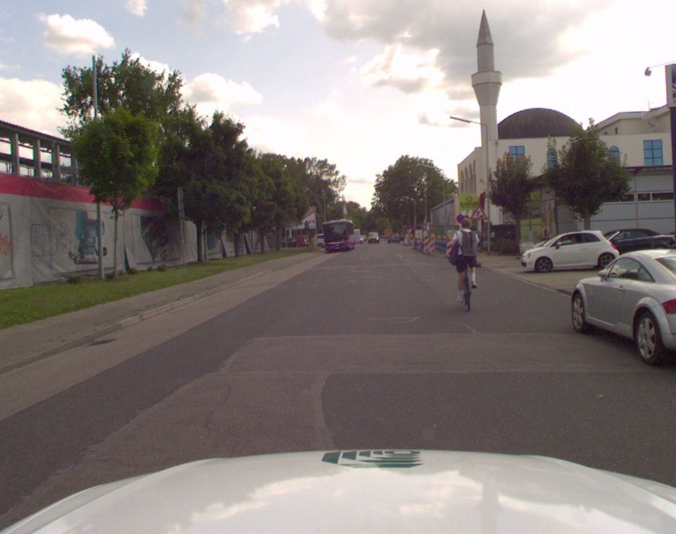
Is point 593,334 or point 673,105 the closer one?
point 593,334

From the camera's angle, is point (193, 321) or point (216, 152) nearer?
point (193, 321)

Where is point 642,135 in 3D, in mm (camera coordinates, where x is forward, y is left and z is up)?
(66668, -35028, 14994)

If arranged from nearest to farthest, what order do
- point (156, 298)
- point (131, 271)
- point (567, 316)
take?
point (567, 316)
point (156, 298)
point (131, 271)

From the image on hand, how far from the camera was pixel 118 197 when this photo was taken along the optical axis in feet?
79.1

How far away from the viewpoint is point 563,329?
31.4ft

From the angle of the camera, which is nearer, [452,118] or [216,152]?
[216,152]

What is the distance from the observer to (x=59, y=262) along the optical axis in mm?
24577

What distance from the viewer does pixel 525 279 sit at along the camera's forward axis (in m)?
20.3

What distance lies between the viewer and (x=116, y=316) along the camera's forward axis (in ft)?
48.1

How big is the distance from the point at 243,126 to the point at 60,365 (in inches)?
1124

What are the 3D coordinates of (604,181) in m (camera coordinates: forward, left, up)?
(27.30, -12.46, 3.94)

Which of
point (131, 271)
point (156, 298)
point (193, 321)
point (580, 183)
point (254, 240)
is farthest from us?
point (254, 240)

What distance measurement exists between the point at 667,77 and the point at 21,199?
21.9 meters

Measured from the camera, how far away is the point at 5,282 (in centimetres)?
2129

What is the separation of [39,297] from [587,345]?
15.7m

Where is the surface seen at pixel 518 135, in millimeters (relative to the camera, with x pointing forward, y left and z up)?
(74011, -22964, 16467)

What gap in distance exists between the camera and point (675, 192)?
16346 mm

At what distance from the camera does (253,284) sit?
78.7 feet

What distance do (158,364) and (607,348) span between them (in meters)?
5.91

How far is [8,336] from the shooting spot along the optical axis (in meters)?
11.9

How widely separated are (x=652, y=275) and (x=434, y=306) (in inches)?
228

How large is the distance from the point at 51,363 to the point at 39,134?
1870cm
